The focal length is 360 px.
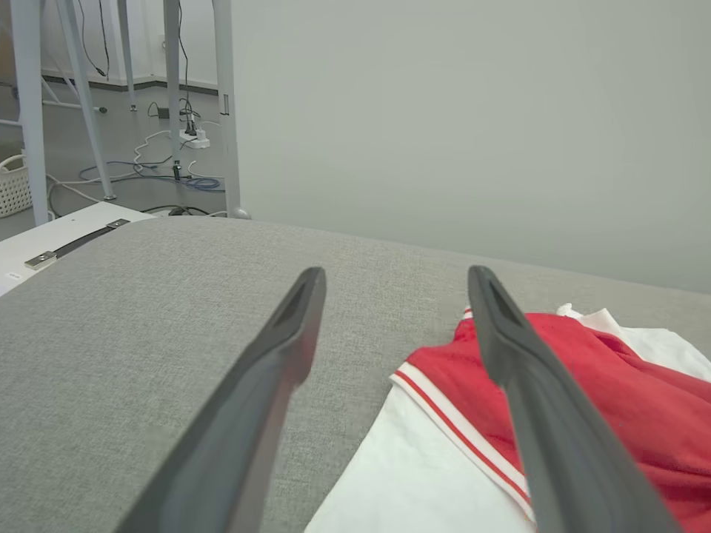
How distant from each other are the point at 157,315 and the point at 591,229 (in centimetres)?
67.3

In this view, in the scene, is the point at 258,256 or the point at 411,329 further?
the point at 258,256

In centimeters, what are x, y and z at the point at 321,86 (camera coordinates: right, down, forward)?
(-5.6, -29.5, 58.2)

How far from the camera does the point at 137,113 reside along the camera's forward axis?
219.8 centimetres

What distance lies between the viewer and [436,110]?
565 mm

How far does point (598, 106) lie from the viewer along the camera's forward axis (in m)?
0.51

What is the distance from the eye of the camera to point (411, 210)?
0.67 meters

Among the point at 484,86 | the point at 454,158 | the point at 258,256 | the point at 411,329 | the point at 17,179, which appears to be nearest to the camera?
the point at 411,329

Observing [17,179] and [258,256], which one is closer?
[258,256]

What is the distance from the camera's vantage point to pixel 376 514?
0.19m

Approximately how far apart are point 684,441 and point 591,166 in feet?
1.63

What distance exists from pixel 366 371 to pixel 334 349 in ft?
0.10

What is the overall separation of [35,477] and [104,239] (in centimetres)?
28.7

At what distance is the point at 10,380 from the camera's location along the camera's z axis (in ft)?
0.79

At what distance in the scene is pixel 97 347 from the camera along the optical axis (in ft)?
0.88

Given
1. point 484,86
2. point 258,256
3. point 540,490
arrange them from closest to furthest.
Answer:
point 540,490 → point 258,256 → point 484,86

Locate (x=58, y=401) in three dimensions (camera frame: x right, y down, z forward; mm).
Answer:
(-182, 83, 229)

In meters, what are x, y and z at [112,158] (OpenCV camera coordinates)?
(-1.030, -0.460, 1.570)

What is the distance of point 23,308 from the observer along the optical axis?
0.30 metres

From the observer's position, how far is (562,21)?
18.35 inches

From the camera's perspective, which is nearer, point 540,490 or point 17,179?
point 540,490

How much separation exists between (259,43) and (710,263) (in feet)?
2.90

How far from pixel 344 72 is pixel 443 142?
0.639 feet
